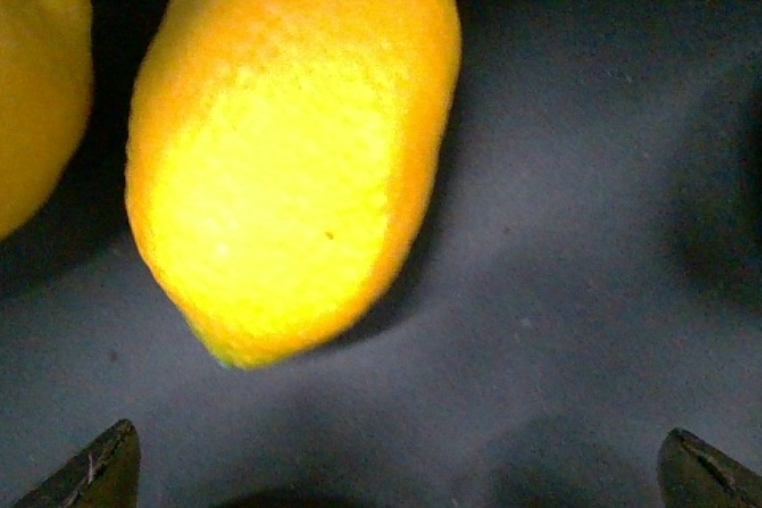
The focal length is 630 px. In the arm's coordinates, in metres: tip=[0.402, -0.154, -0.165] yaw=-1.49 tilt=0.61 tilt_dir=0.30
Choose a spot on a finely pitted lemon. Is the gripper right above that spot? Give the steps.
Finely pitted lemon: pixel (291, 140)
Spot straight below the gripper: (409, 418)
Offset right in the image ~ -0.015 m
Offset up in the image ~ 0.046 m
Image right, in the arm's axes = (cos(yaw), sin(yaw)) = (cos(-1.49), sin(-1.49)) = (0.081, -0.997)
Image up, in the arm's axes = (-sin(yaw), cos(yaw)) = (0.997, 0.081)
Move = offset right * image right + offset up * image up = -0.015 * (0.081, -0.997) + 0.046 * (0.997, 0.081) = (0.045, 0.019) m
New position = tip + move = (0.402, -0.154) + (0.045, 0.019) = (0.447, -0.135) m
Length of the move = sqrt(0.045**2 + 0.019**2) = 0.049 m
Lined up (within 0.02 m)? 0.049 >= 0.02, so no
